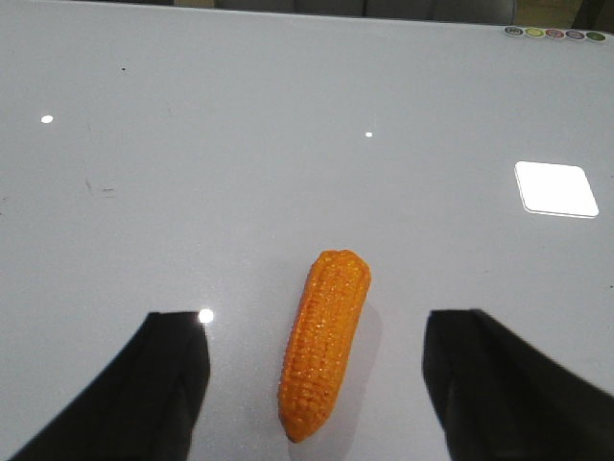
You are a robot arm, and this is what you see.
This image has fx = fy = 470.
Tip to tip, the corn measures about 13.4 cm.
